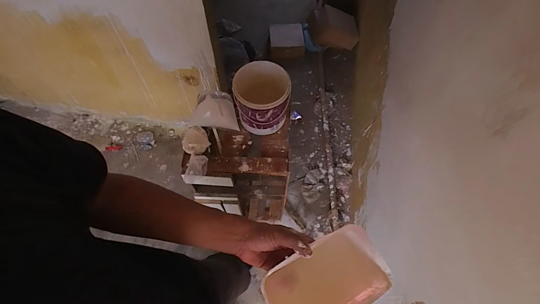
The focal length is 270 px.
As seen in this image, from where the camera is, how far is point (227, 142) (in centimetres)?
98.8

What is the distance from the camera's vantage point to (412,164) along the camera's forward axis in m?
0.772

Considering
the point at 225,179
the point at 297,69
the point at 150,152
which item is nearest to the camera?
the point at 225,179

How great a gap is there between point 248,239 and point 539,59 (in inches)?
20.75

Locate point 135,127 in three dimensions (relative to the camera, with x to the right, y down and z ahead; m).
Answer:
(-0.807, -0.146, 1.643)

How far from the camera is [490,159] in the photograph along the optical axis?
0.489m

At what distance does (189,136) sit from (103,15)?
0.640 metres

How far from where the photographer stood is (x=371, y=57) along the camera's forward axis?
1.445m

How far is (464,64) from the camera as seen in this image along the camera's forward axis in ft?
2.022

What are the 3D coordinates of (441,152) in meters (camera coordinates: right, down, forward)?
(0.409, 0.001, 0.650)

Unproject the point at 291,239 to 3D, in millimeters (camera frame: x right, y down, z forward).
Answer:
(33, 131, 412)

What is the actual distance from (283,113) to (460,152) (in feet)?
1.724

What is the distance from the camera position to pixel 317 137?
166.5 cm

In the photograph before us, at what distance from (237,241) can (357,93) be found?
1.374 m

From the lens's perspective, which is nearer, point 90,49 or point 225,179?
point 225,179

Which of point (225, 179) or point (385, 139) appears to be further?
point (385, 139)

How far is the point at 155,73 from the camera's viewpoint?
4.361ft

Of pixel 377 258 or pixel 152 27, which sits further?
pixel 152 27

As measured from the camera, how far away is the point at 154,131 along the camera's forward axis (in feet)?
5.397

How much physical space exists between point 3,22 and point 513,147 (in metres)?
1.780

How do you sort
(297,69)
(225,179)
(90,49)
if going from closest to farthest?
(225,179)
(90,49)
(297,69)

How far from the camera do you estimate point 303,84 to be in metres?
1.886

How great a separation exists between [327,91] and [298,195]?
0.772 m
